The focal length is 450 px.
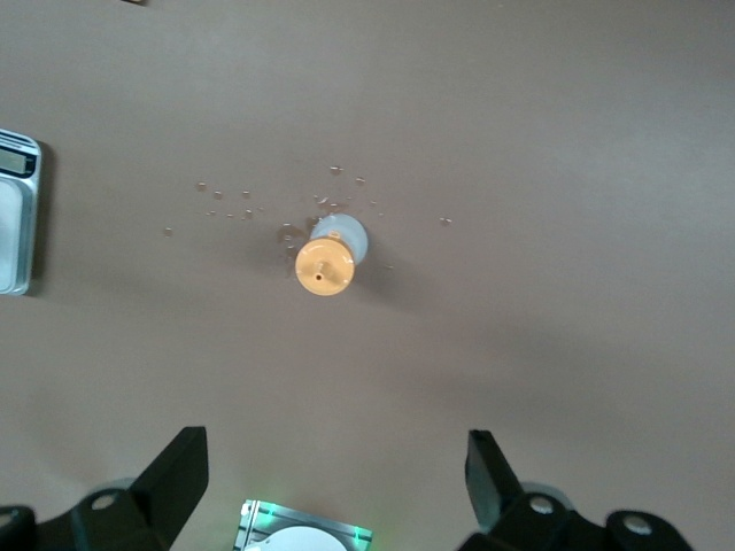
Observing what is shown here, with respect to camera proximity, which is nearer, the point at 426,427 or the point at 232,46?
the point at 232,46

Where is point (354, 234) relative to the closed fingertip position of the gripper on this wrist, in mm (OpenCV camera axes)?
(-6, -106, 313)

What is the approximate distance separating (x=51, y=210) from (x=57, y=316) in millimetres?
143

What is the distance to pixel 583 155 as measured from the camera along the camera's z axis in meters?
0.522

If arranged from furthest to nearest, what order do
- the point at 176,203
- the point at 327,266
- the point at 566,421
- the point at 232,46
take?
the point at 566,421
the point at 176,203
the point at 232,46
the point at 327,266

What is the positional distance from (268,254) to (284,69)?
22.1cm

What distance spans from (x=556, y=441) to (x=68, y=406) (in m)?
0.691

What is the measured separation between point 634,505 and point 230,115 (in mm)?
762

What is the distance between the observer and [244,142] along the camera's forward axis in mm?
535

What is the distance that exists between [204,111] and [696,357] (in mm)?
695

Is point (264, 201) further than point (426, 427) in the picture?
No

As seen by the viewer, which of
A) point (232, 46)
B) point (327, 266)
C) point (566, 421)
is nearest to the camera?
point (327, 266)

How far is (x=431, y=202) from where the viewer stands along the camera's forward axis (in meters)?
0.542

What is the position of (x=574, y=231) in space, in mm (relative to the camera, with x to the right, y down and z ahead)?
(251, -57, 543)

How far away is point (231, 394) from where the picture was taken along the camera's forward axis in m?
0.614

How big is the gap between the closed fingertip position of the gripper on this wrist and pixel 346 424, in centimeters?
47.8

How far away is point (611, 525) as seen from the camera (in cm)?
9.8

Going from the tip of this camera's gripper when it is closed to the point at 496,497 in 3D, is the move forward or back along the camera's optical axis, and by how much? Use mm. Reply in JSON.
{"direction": "back", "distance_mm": 49}

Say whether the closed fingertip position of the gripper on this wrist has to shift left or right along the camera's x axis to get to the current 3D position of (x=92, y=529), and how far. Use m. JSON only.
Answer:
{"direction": "left", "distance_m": 0.049}

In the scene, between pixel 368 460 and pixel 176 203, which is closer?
pixel 176 203

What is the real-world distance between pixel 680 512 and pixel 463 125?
62.4 centimetres

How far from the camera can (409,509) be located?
64.8cm

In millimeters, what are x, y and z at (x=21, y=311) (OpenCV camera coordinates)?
(-474, 46, 598)

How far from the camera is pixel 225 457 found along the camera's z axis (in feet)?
2.096

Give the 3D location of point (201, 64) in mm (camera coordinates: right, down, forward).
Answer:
(-198, -249, 516)

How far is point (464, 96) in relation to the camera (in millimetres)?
513

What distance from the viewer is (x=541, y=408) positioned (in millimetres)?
601
